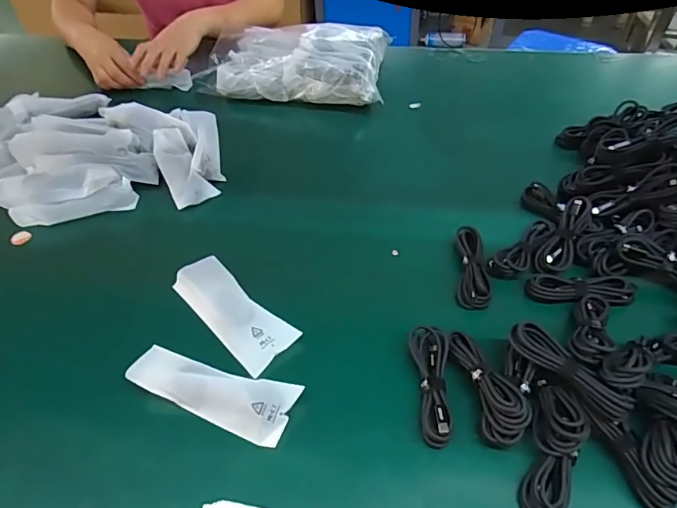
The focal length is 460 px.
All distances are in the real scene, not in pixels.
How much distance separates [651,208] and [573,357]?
0.267 metres

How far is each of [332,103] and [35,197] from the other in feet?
1.539

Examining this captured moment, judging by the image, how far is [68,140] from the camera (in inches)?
26.88

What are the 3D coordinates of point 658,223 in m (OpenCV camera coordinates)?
(0.389, -0.037, 0.556)

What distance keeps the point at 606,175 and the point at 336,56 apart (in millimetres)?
455

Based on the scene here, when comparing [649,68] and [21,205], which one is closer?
[21,205]

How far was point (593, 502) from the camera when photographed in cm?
37.3

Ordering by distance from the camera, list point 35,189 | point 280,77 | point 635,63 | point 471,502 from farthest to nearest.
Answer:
point 635,63 > point 280,77 > point 35,189 > point 471,502

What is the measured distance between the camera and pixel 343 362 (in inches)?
18.78

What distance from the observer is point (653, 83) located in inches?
76.58

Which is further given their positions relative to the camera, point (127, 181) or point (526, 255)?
point (127, 181)

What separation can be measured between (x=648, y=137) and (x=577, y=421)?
0.402 meters

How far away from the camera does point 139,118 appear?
0.711 m

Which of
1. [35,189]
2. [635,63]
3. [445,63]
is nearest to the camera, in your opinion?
[35,189]

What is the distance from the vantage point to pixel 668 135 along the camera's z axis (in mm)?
588

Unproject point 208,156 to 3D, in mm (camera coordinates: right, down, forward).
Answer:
(-190, -143, 671)

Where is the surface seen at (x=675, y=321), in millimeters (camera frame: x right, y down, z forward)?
(382, 77, 517)

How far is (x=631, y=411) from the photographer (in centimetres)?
40.1

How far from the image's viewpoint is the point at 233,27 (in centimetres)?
90.9

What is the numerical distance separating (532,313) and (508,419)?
17.0 centimetres

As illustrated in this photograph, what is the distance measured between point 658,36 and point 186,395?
7.662 ft

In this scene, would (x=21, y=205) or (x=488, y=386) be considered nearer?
(x=488, y=386)

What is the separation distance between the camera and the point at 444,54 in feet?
3.068
